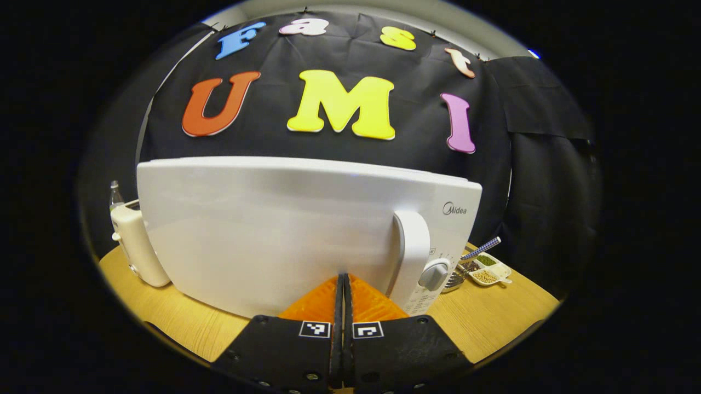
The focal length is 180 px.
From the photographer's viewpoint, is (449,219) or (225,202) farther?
(449,219)

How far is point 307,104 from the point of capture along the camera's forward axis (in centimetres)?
45.9

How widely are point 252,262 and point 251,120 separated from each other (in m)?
0.507

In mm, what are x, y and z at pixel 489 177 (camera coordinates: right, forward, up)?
(606, 561, 109)

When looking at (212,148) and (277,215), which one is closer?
(277,215)

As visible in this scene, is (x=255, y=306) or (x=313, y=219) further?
(x=255, y=306)

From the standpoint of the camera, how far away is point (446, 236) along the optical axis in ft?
0.454

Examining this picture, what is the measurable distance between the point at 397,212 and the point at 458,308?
27.2 cm

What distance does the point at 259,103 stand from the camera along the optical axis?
1.397 ft

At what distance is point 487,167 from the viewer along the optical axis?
553 mm

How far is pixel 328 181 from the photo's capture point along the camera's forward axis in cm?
11.3

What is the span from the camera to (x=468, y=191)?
130mm

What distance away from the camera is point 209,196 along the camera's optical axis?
0.104m

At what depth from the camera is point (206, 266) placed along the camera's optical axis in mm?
120

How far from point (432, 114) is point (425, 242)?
0.587m

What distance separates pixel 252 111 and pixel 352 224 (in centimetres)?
54.5

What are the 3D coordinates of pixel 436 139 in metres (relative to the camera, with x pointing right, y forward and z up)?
(0.298, 0.505, 0.231)

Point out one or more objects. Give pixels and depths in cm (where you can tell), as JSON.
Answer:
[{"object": "green-labelled bottle", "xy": [114, 194]}, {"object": "wooden table", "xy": [492, 312]}, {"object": "grey knob", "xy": [434, 275]}, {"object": "white microwave", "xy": [306, 230], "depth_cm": 12.0}, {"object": "white toaster", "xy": [133, 245]}]
